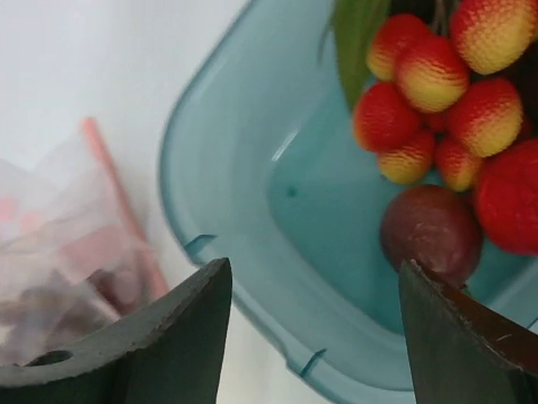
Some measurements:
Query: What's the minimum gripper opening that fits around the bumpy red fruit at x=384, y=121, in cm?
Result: 3.5 cm
